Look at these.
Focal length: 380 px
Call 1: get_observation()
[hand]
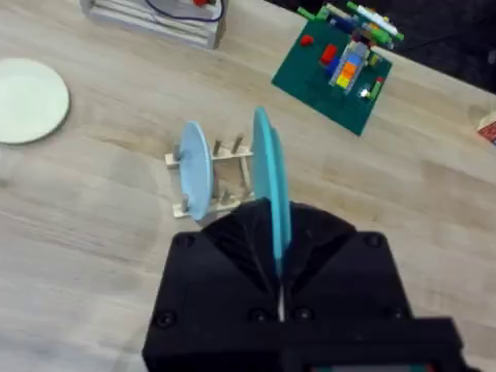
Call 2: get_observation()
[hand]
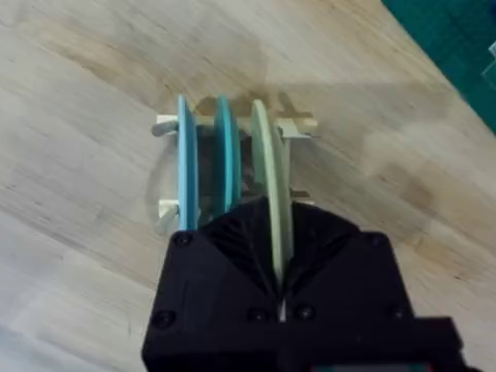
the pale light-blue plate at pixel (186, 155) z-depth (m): 0.213
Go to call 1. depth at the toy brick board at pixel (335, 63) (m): 0.571
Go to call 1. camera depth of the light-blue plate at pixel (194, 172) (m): 0.446
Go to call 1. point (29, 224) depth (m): 0.453
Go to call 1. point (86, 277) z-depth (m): 0.449
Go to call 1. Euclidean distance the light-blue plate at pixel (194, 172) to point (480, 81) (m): 1.971
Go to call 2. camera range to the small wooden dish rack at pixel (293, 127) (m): 0.298
